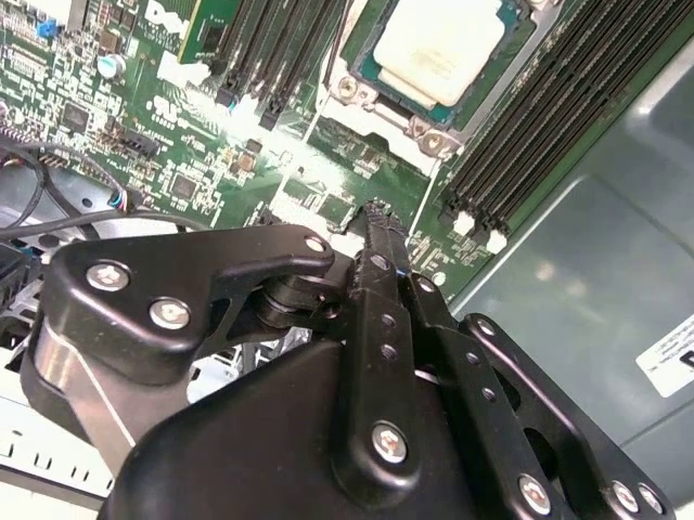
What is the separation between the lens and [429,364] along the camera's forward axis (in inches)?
3.89

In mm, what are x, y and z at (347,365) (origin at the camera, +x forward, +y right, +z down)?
(77, 0, 19)

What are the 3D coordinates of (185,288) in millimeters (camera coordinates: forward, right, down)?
(76, -28, 5)

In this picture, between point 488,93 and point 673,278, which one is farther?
point 488,93

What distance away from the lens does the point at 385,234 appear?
0.152 m

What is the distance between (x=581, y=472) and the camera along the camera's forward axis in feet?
0.283

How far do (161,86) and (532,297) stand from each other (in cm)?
19.8

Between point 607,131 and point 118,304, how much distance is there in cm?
21.7

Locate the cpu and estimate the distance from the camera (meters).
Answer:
[442,49], 0.177 meters

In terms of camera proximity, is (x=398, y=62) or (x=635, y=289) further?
(x=398, y=62)

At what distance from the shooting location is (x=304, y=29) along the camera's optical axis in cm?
18.1

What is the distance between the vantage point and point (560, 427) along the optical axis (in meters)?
0.096

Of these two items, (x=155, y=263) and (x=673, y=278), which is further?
(x=673, y=278)

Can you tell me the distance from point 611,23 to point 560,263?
0.334ft

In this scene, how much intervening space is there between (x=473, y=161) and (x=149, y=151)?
159 millimetres

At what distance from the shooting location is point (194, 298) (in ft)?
0.246

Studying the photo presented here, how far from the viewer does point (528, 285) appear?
20.4 centimetres

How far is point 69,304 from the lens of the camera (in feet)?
0.209
